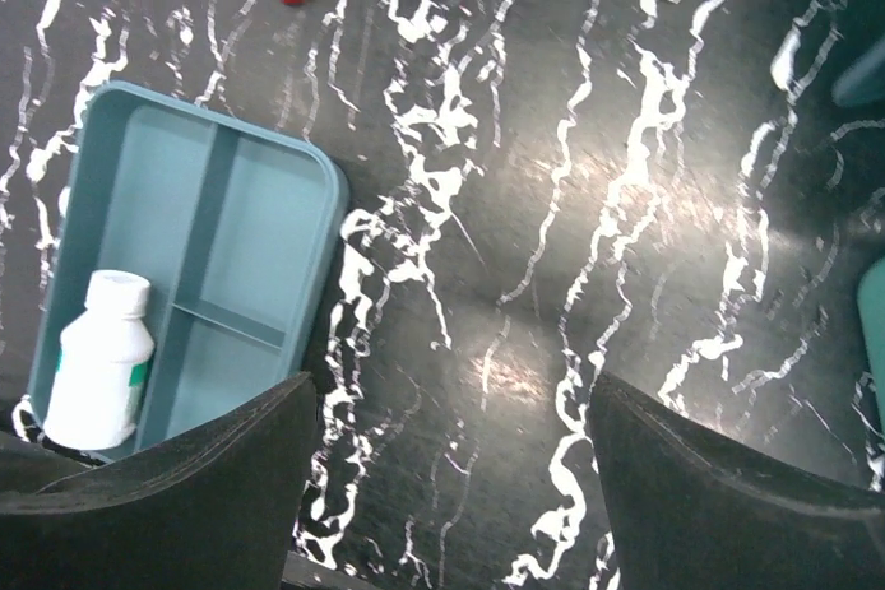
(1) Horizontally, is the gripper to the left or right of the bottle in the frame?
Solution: right
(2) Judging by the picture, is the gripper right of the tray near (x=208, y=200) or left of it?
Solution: right
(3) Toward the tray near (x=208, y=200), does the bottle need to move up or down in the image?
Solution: up
